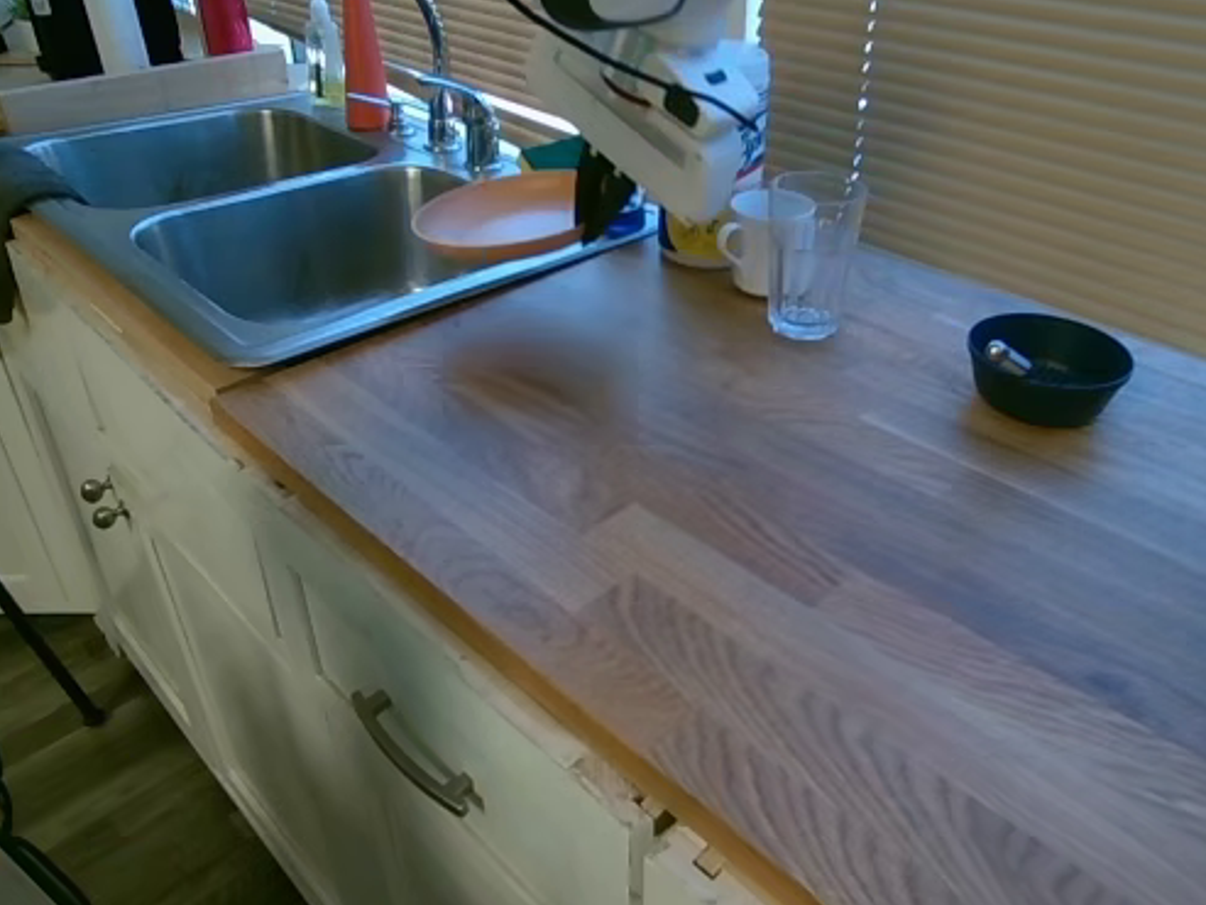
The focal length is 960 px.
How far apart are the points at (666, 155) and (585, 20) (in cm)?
14.8
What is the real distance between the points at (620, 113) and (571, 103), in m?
0.051
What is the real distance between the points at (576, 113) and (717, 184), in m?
0.140
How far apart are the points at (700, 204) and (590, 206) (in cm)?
12.8
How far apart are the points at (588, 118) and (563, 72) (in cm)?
4.0
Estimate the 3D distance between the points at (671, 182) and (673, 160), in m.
0.017
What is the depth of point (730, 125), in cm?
66.9
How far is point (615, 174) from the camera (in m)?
0.765
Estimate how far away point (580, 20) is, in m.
0.583
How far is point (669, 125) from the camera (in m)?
0.686
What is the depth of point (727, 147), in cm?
68.8
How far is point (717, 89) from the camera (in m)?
0.670
